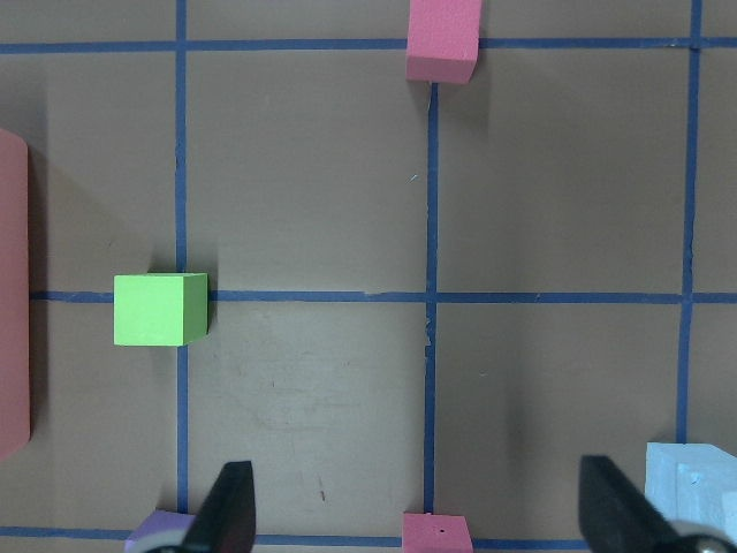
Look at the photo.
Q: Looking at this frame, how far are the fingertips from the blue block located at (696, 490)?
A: 15.6 inches
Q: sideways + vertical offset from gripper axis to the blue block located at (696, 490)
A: right 10.0 inches, down 5.8 inches
